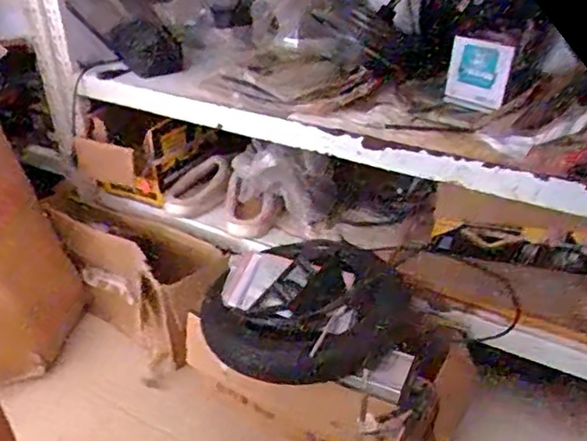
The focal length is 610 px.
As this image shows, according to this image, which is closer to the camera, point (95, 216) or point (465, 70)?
point (465, 70)

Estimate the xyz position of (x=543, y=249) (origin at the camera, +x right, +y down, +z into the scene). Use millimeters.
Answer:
(440, 51, 1074)

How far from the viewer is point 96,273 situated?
1.38 metres

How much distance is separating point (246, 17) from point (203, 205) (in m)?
0.43

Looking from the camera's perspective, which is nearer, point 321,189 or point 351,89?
point 351,89

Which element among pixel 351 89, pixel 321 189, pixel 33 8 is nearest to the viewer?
pixel 351 89

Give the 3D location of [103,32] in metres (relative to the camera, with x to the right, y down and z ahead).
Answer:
(-0.424, -0.421, 1.369)

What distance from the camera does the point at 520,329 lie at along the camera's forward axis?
40.47 inches

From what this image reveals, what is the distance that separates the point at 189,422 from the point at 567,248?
76.4 cm

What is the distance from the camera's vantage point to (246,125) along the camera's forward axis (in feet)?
3.95

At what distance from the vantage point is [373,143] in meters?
1.03

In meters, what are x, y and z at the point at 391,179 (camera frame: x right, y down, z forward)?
(0.182, -0.076, 1.131)

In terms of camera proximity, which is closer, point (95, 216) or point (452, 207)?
point (452, 207)

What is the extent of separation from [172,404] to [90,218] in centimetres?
50.2

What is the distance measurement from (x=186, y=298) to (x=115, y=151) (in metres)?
0.41

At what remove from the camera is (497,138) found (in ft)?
3.13

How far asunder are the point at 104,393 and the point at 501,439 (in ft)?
2.57

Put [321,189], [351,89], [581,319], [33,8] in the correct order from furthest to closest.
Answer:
1. [33,8]
2. [321,189]
3. [351,89]
4. [581,319]

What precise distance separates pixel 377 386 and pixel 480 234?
345 mm

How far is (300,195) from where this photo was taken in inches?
49.80

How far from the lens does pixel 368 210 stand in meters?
1.21

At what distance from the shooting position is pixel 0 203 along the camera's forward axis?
1437mm

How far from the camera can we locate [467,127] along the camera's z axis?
102.9cm
